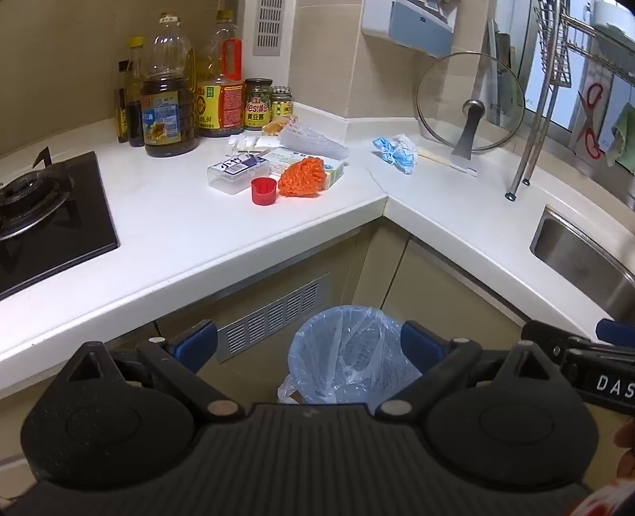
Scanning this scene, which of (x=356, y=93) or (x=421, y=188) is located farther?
(x=356, y=93)

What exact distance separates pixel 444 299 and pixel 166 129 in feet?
1.86

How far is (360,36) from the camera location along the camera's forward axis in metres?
0.48

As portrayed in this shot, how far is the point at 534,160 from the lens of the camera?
0.64 m

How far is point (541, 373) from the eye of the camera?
0.07 metres

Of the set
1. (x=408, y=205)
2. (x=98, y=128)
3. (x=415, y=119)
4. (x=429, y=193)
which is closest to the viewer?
(x=408, y=205)

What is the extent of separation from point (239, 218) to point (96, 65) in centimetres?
57.6

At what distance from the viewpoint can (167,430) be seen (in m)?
0.05

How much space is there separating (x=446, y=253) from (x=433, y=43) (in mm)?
517

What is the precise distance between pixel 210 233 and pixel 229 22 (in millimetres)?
482

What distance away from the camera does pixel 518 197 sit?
0.57 metres

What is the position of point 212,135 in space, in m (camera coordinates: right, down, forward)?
(-0.210, -0.257, 0.587)

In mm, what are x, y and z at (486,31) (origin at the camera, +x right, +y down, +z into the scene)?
(549, -688, 594)

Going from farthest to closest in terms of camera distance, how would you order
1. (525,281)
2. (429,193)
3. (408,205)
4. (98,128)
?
(98,128) > (429,193) > (408,205) > (525,281)

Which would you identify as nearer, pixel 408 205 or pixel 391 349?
pixel 408 205

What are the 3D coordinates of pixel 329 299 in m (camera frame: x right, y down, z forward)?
(0.039, 0.086, 0.557)

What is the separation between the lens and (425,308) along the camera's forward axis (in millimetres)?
491

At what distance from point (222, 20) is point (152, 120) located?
0.873ft

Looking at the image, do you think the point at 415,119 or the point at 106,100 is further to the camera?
the point at 415,119

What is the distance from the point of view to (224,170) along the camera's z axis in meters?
0.39

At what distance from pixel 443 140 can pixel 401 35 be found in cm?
40.9

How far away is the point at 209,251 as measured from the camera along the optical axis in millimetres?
301

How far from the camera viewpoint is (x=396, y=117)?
0.71m
